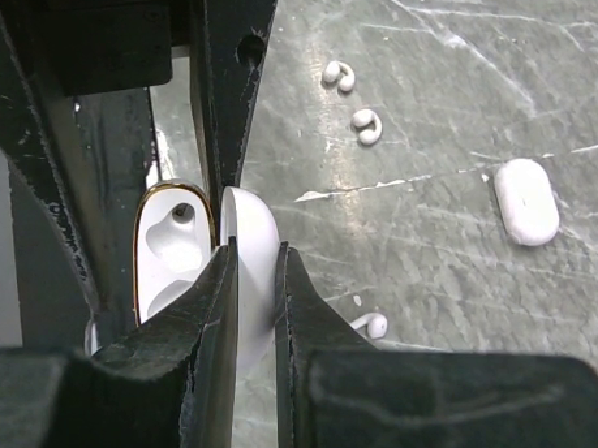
How far into the scene is pixel <364, 259>, counting from the camera? Answer: around 40.0 centimeters
How far into the scene is pixel <107, 37>, counting from the camera? Answer: around 14.8 centimeters
How far into the scene is pixel <179, 103>, counting from the camera? Answer: around 41.5 centimeters
How far into the scene is pixel <235, 274>, counting from the camera? Answer: around 12.7 centimeters
How far into the scene is pixel <469, 245>, counting from the camera? Answer: around 40.6 centimeters
How far into the scene is pixel <443, 339>, counting from the camera? Answer: around 39.3 centimeters
How far from the camera would you say pixel <576, 352> is? Answer: around 39.6 centimeters
Estimate the true distance between pixel <364, 259> and pixel <235, 274>. Answer: around 28.2 centimeters
